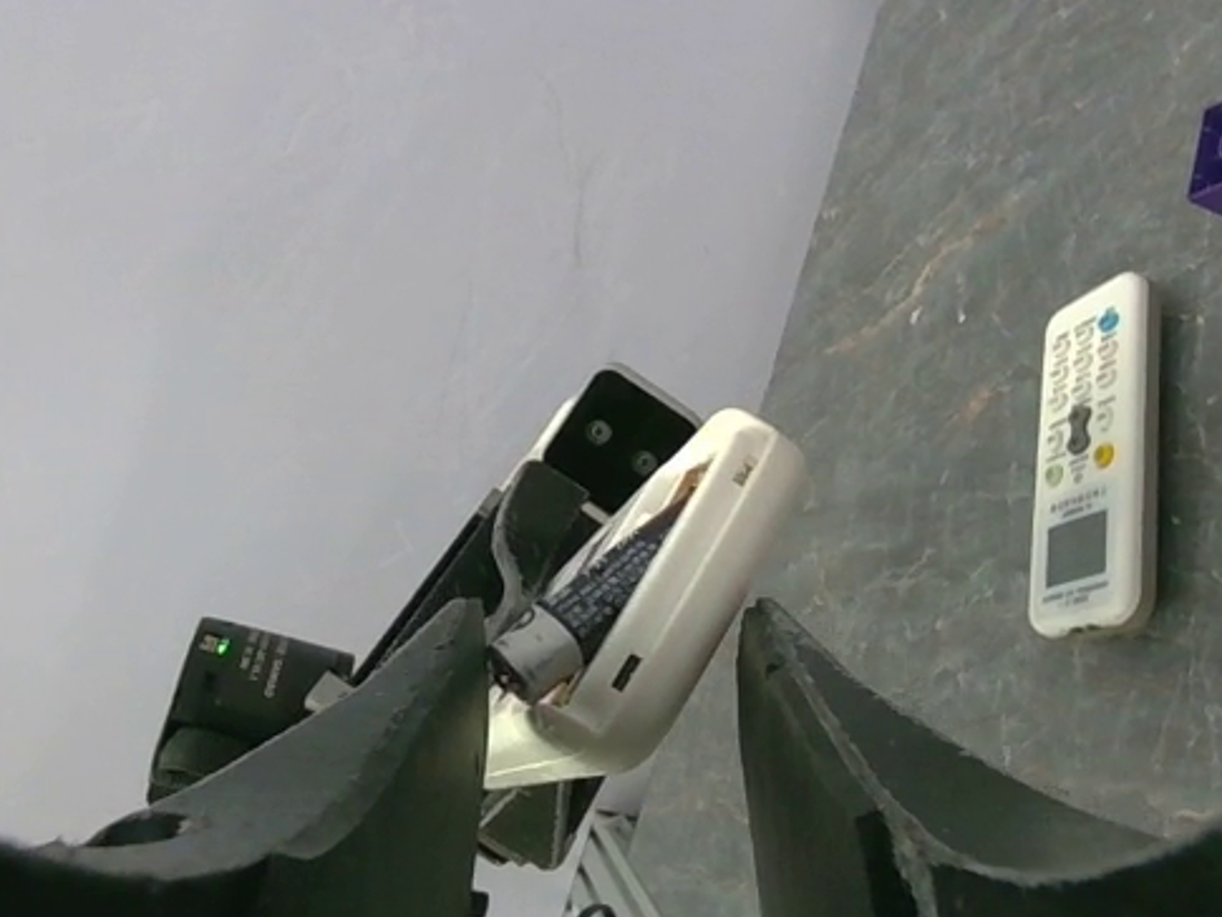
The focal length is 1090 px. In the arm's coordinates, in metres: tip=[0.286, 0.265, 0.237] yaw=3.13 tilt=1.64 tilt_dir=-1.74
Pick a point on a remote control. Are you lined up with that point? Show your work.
Remote control: at (1094, 512)
Where the gripper would land if it went straight down: (612, 619)
Error right in the picture ≈ -0.061 m, after correcting for the viewing angle (in raw pixels, the point is right of the landing spot)
Error up in the picture ≈ 0.175 m
Picture right, in the arm's axes = (cos(yaw), sin(yaw)) = (cos(3.13), sin(3.13)) = (-1.000, 0.012)
Picture up, in the arm's axes = (-sin(yaw), cos(yaw)) = (-0.012, -1.000)
Move = error right × picture right + error up × picture up = -0.061 × (-1.000, 0.012) + 0.175 × (-0.012, -1.000) = (0.059, -0.176) m
Target = tip + move = (0.286, 0.265) + (0.059, -0.176) = (0.345, 0.089) m
Length of the move = √(0.059² + (-0.176)²) = 0.186 m
Lined up (within 0.02 m)? 0.186 ≥ 0.02, so no
